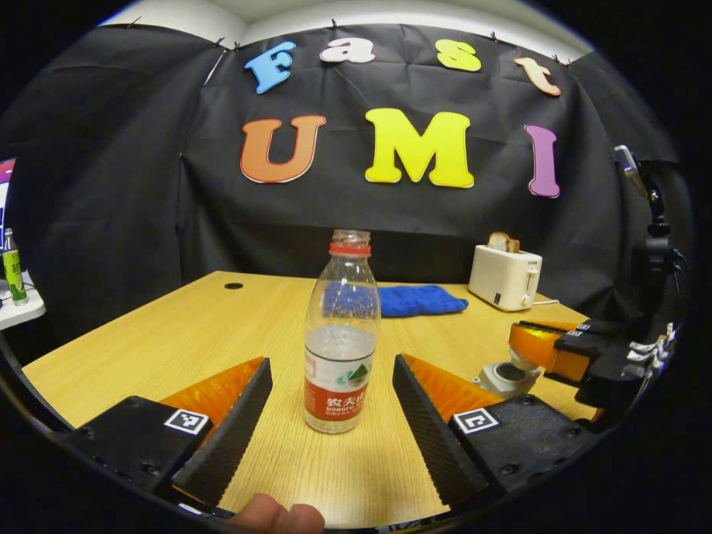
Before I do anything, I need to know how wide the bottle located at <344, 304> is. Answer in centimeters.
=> 5.0
